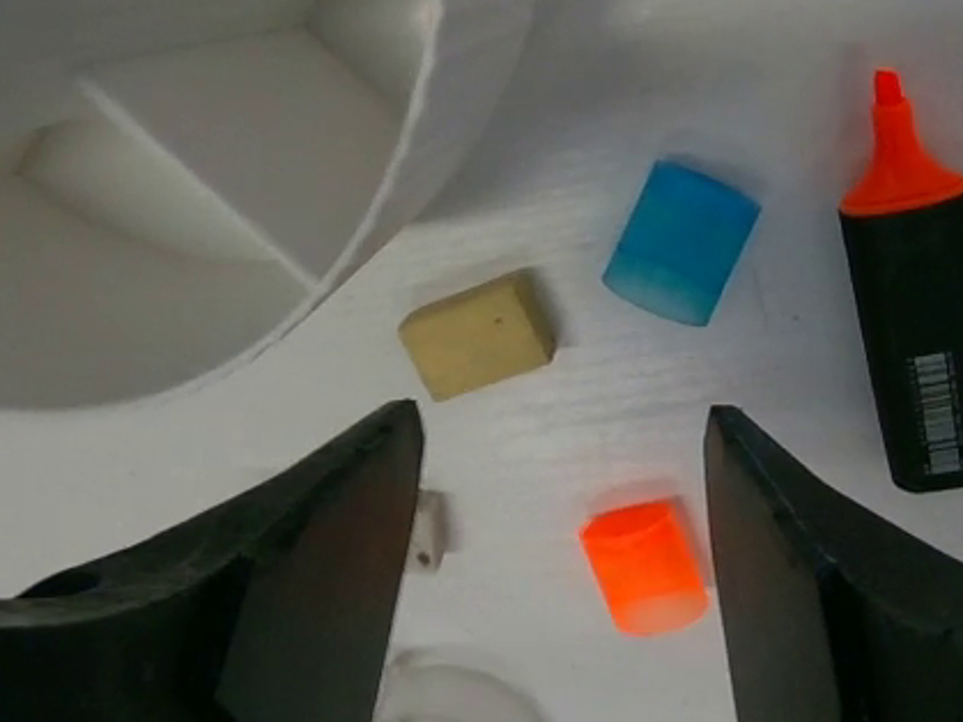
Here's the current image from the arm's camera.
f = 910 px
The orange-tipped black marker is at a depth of 0.19 m.
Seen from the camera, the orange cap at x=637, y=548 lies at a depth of 0.23 m.
